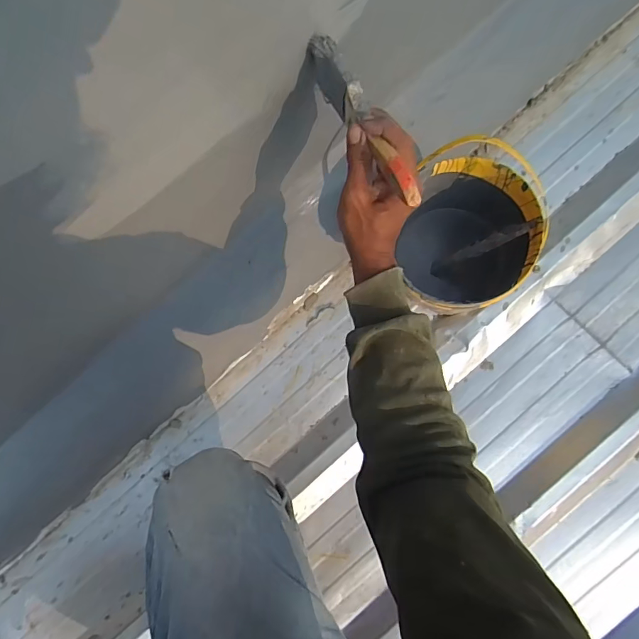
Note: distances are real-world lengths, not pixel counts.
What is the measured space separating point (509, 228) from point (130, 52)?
461 millimetres

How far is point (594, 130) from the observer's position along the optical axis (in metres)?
0.716

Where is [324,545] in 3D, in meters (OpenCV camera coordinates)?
(0.007, 0.365, 0.710)

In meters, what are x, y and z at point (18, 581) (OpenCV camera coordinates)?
(-0.505, 0.439, 0.736)

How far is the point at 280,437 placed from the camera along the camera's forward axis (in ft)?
2.364

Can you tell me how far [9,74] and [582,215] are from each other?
74.4 cm

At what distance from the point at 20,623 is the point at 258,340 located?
0.601 m

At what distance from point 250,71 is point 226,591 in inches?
19.10

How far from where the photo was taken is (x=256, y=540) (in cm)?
43.9

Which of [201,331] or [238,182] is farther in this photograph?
[201,331]

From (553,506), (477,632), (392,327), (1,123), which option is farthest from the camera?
(553,506)

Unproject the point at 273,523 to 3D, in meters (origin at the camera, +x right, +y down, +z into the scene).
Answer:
(-0.047, 0.211, 0.455)

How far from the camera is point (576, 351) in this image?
27.26 inches

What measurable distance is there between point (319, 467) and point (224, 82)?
1.798 feet

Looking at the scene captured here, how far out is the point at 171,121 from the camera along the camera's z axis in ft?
1.252

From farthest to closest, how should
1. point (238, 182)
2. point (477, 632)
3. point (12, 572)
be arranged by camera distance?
1. point (12, 572)
2. point (238, 182)
3. point (477, 632)

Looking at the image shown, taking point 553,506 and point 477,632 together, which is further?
point 553,506

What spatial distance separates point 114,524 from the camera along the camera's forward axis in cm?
73.3

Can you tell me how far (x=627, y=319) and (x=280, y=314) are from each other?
1.806 ft

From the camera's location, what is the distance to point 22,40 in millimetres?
252

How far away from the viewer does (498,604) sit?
0.253 m

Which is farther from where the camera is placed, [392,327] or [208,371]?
[208,371]

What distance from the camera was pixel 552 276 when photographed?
69.3cm
